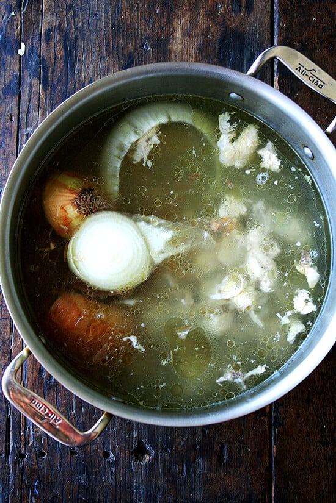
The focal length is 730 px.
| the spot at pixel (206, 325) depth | 0.609 m. |
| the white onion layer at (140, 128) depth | 0.619 m. |
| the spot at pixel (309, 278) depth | 0.618 m. |
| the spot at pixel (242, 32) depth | 0.645 m. |
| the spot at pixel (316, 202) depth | 0.623 m. |
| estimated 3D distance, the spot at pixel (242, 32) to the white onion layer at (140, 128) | 0.129 m. |
